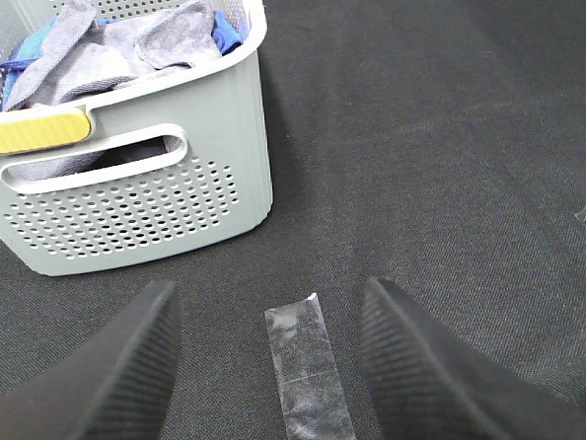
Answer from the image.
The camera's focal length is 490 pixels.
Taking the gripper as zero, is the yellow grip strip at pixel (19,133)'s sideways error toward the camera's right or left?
Left
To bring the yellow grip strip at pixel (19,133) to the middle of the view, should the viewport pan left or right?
Left
